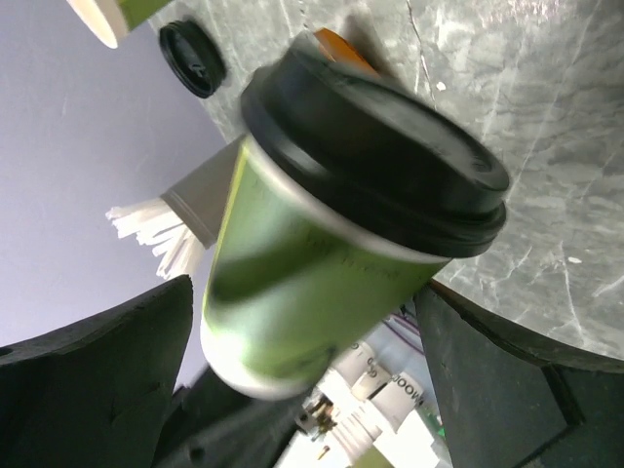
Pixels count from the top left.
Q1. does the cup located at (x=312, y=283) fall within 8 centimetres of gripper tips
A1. Yes.

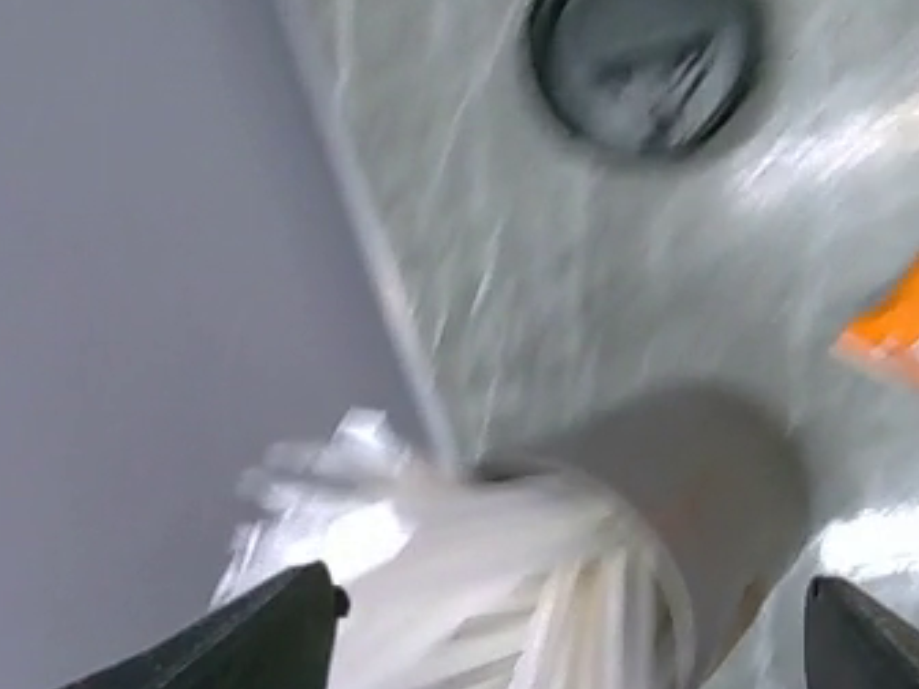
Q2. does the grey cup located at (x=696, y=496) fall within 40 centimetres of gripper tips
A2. Yes.

